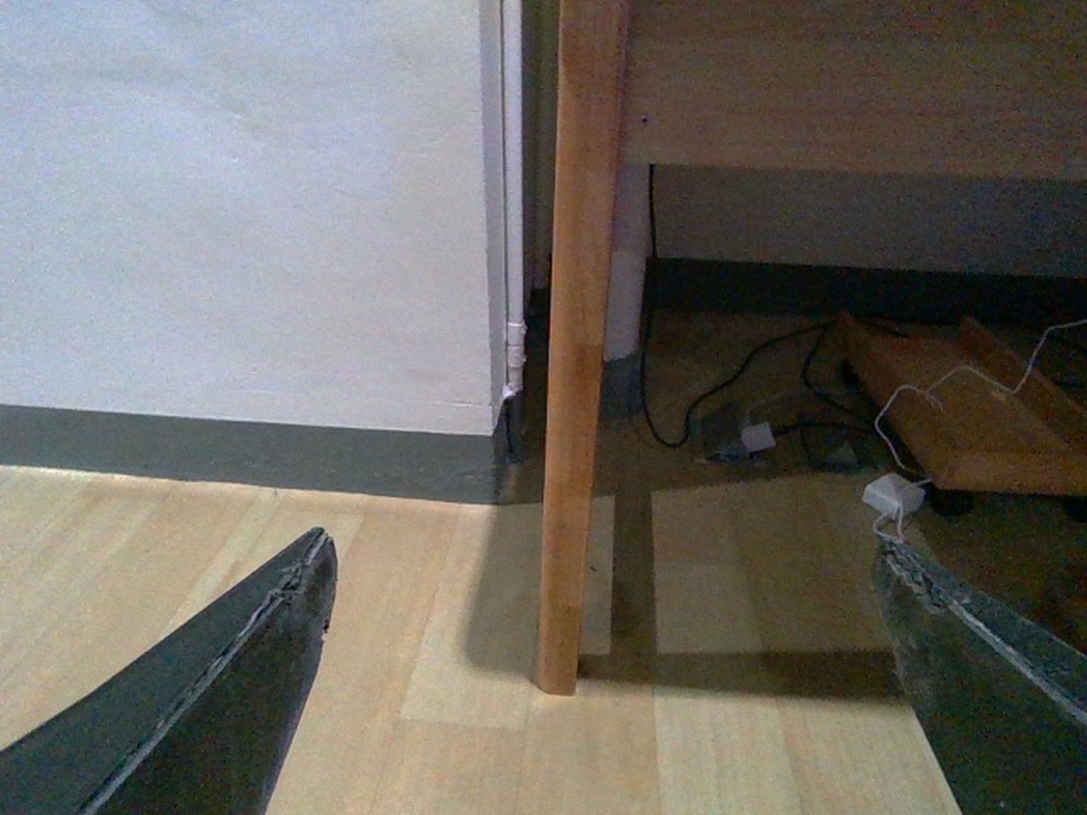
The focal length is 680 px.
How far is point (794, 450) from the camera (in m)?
1.04
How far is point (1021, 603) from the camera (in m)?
0.82
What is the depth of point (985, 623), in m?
0.08
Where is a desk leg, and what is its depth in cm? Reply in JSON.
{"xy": [574, 433], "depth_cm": 50.0}
